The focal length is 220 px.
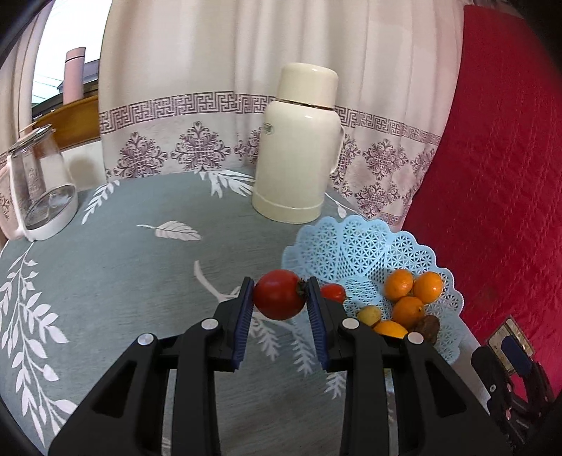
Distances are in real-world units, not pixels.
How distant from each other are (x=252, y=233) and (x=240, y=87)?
0.346 m

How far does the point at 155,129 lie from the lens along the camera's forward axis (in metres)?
0.400

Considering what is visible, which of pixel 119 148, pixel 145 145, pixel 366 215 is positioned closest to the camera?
pixel 119 148

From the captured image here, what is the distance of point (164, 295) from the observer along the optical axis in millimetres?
200

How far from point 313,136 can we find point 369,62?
0.481 metres

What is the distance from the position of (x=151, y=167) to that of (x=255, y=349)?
478mm

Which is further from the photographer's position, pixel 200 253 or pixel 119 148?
pixel 119 148

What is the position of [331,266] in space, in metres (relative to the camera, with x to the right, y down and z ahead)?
(0.064, 0.044, 0.256)

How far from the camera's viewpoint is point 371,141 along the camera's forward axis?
0.632 meters

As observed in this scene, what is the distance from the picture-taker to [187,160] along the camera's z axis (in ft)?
1.559

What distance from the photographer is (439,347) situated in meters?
0.148

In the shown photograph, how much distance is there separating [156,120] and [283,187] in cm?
35.0

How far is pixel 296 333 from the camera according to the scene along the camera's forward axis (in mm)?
192

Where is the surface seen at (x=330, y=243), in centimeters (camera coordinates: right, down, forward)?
(6.3, 1.7, 26.1)

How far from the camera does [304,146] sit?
281 millimetres

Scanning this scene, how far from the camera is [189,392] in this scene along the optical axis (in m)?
0.043

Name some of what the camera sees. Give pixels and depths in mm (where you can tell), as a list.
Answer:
- glass kettle (35, 186)
- small red tomato (332, 292): 207 mm
- dark brown fruit (427, 326): 152 mm
- cream thermos (299, 147): 282 mm
- light blue lattice basket (365, 246): 271 mm

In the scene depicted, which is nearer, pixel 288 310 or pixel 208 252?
pixel 288 310
